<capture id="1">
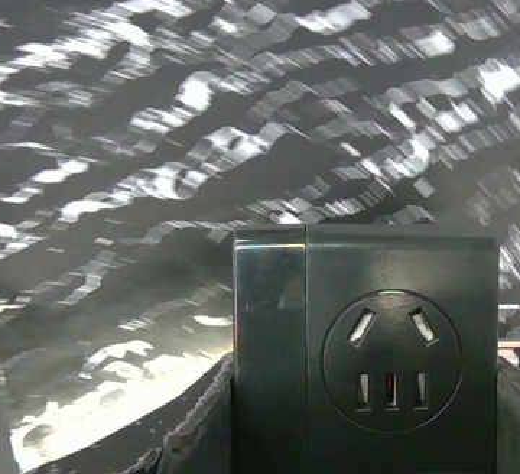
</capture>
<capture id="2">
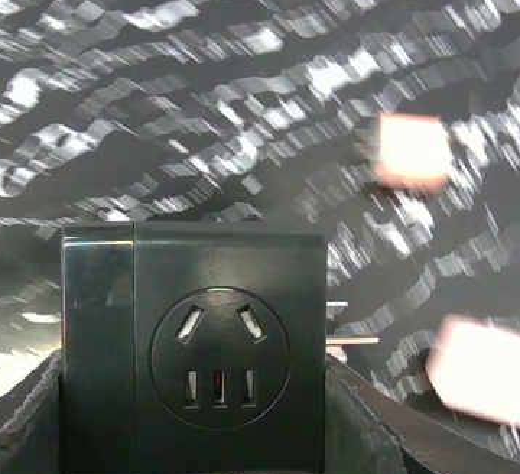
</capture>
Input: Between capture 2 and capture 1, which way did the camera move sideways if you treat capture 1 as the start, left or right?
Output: Right
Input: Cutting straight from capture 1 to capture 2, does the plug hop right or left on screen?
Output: Left
